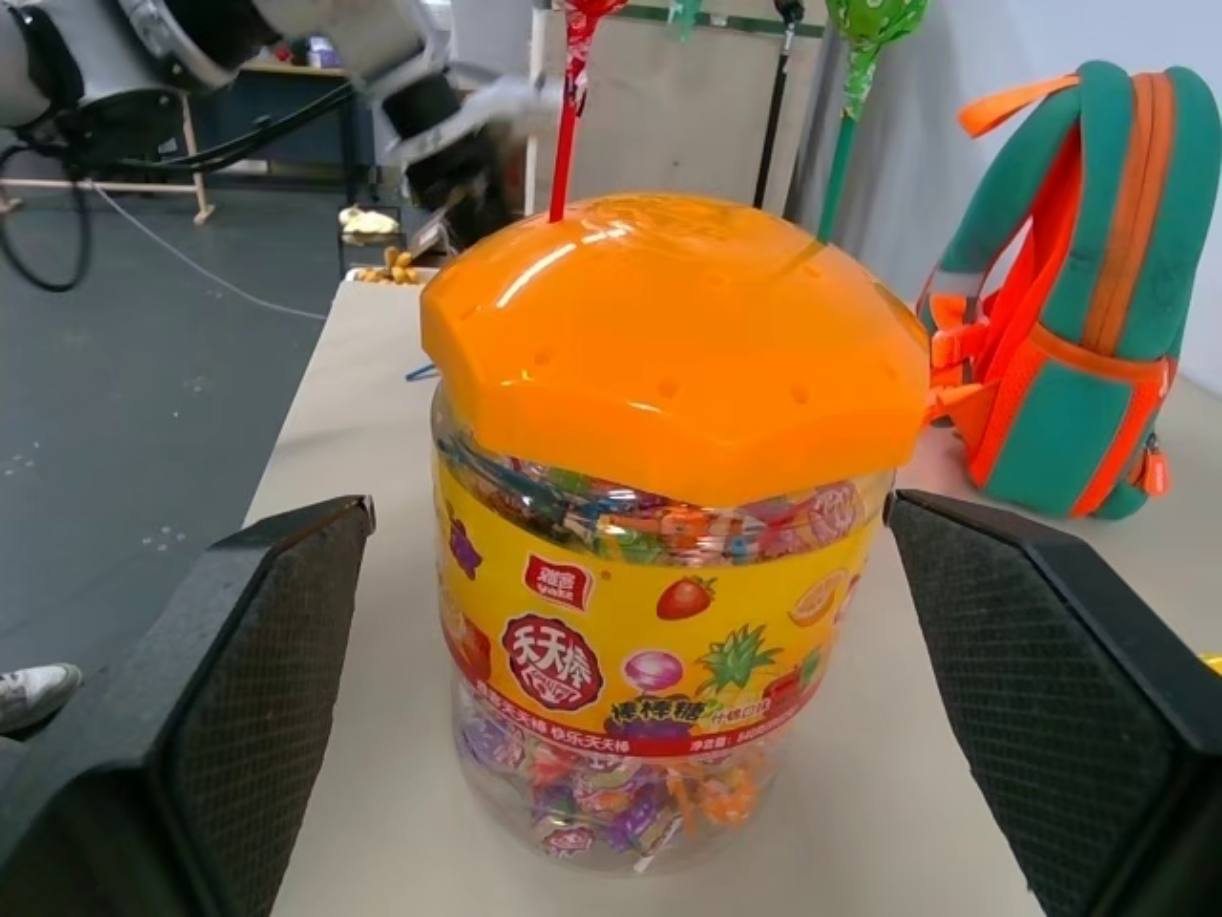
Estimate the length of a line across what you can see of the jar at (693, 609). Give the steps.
True size ~ 19.5 cm
Opposite edges: (663, 193), (710, 837)
Size in pixels = sqrt((710 - 663)**2 + (837 - 193)**2) = 646 px
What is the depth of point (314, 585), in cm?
8.1
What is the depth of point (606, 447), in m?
0.148
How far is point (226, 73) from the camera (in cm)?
34.4
